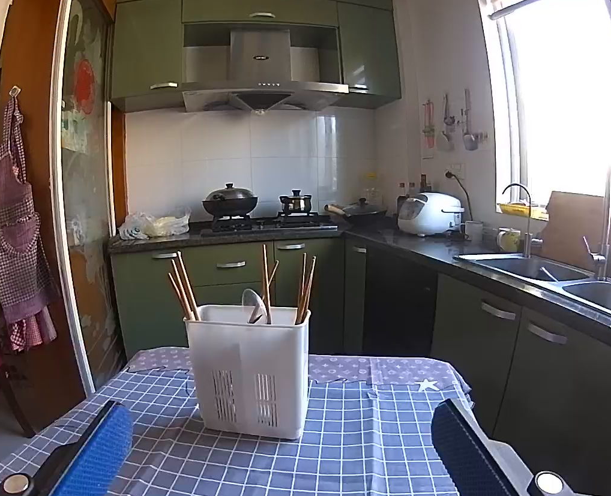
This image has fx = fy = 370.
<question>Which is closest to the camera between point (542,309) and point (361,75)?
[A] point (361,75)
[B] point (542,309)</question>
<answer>[B]</answer>
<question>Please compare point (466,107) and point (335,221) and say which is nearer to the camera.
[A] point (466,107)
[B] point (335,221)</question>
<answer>[A]</answer>
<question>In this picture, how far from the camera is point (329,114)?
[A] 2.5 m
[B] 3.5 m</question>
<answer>[A]</answer>
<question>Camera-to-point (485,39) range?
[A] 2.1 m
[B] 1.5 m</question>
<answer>[B]</answer>
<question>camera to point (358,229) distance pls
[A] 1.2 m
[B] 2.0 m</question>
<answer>[B]</answer>
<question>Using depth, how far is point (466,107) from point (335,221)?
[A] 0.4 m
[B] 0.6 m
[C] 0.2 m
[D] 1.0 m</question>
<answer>[D]</answer>
